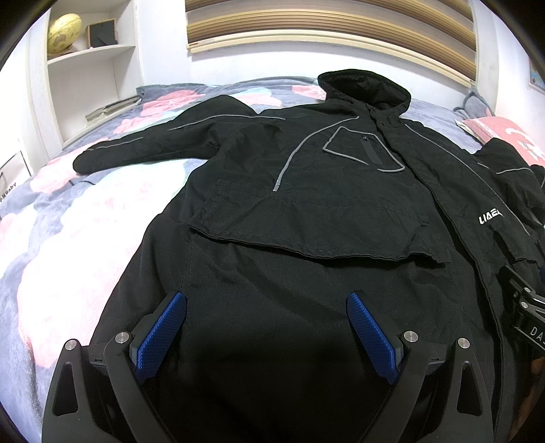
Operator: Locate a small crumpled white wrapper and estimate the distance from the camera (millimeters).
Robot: The camera can't see the small crumpled white wrapper from here.
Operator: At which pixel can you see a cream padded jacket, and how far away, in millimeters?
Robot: There isn't a cream padded jacket in this view.
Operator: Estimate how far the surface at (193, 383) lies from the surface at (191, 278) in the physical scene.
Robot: I'd say 53 millimeters.
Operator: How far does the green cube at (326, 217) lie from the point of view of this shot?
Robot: I'd need a view that shows the green cube, and this one doesn't.
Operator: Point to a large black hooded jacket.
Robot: (306, 211)
